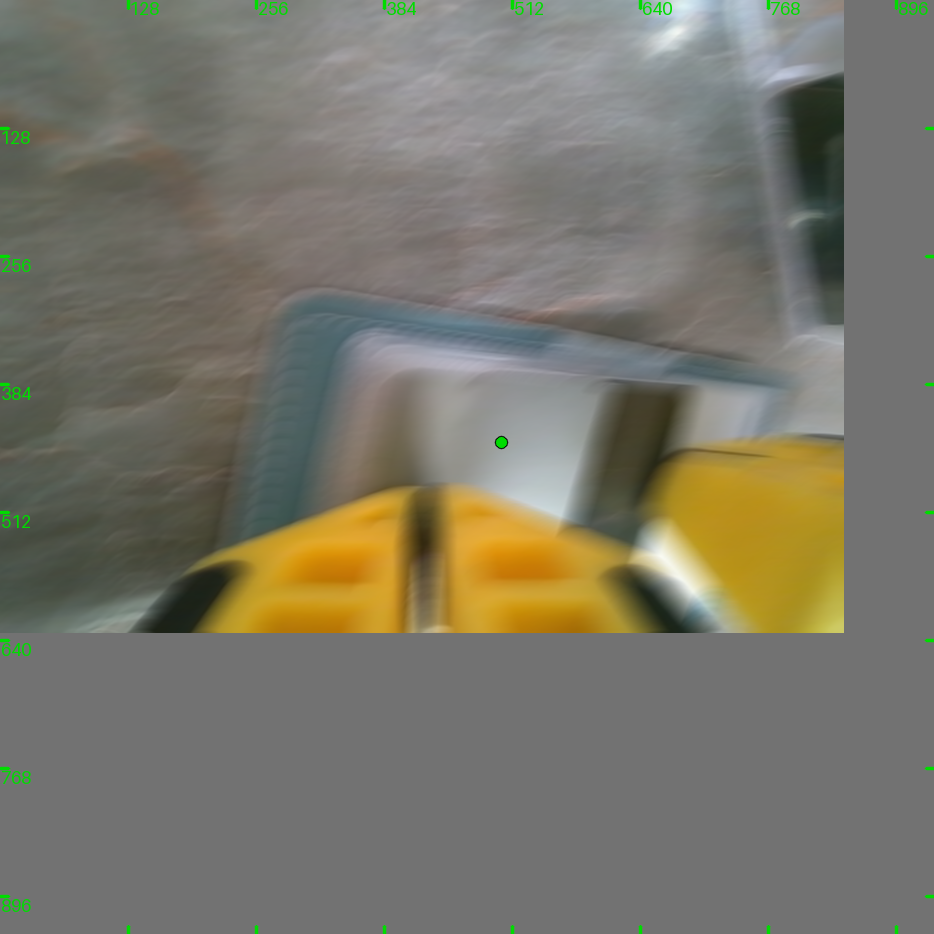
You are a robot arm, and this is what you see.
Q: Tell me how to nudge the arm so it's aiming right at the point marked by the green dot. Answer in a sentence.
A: Adjust 1.7 centimetres right and 0.0 centimetres up.
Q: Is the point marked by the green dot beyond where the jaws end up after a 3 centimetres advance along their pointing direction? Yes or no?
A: no
